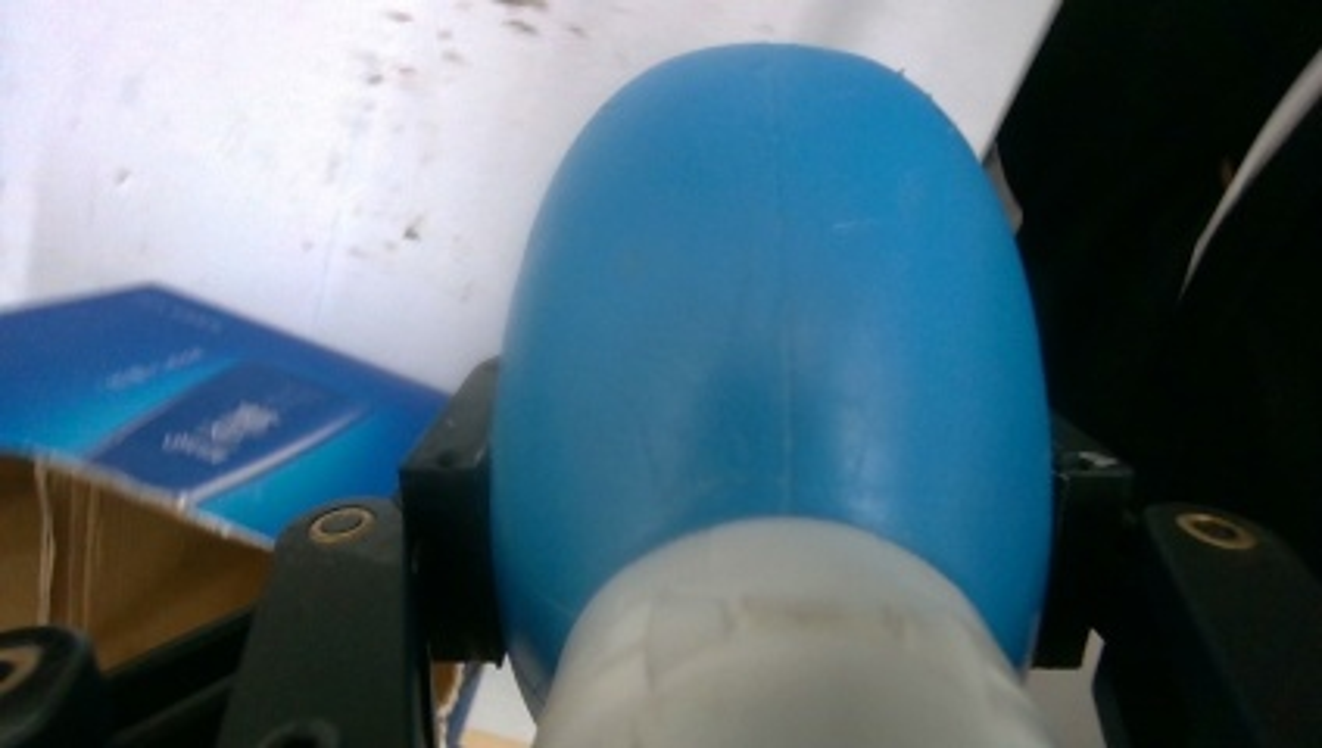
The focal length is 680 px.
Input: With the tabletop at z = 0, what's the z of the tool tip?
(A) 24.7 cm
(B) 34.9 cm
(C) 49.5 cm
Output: (A) 24.7 cm
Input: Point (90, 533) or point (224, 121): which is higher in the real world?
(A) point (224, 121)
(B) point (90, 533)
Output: (B) point (90, 533)
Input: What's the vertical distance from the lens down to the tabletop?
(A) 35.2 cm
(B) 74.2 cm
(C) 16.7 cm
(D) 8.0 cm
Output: (A) 35.2 cm
